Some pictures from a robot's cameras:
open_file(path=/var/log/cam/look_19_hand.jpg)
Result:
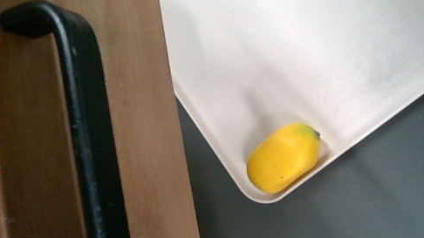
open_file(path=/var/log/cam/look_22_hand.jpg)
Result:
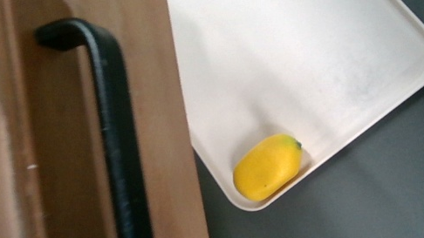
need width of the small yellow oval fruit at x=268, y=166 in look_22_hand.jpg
5.0 cm
